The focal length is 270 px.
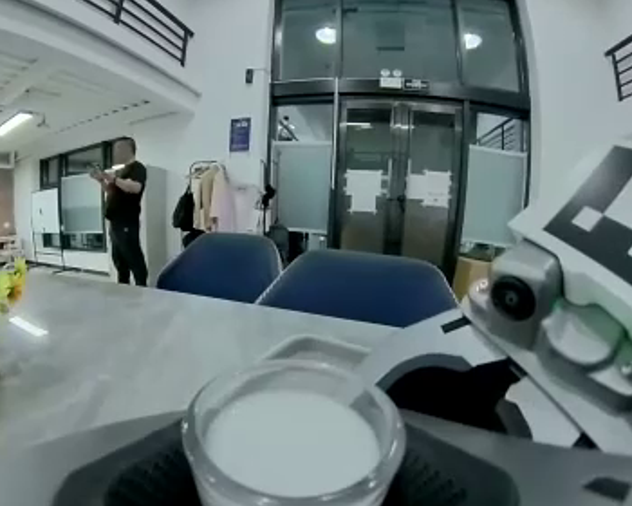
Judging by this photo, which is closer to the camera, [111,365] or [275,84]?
[111,365]

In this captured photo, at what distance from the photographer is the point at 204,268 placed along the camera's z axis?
0.794m

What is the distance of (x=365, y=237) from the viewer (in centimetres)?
366.4

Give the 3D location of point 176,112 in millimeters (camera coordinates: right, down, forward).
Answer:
(-2015, -2127, 3544)

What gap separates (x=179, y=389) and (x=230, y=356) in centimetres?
7.4

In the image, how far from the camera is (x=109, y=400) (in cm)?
17.5

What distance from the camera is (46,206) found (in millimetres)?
3838

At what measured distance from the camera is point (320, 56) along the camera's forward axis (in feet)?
11.397

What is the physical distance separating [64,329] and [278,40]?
4.569m

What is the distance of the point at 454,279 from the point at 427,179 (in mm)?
1333

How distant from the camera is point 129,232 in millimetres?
2245

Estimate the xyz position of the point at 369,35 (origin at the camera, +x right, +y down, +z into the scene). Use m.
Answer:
(0.795, -3.063, 3.340)

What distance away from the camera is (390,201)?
11.655 feet

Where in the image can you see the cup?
(293, 449)

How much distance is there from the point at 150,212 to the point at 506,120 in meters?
5.025

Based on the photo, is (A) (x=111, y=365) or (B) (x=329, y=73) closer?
(A) (x=111, y=365)

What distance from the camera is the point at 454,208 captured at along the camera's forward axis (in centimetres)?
341.6

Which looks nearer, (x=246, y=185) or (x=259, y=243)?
(x=259, y=243)
